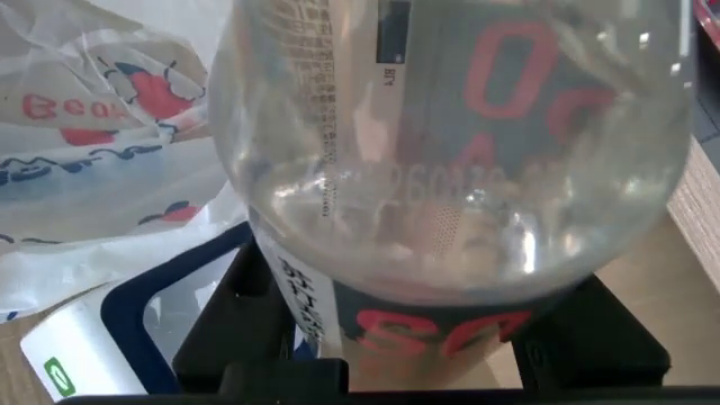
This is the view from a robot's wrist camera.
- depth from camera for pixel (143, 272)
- 141 mm
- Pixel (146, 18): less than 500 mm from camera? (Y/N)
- Y
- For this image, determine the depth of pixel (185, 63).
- 274 mm
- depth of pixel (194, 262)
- 154 mm
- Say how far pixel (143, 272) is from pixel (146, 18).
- 199 mm
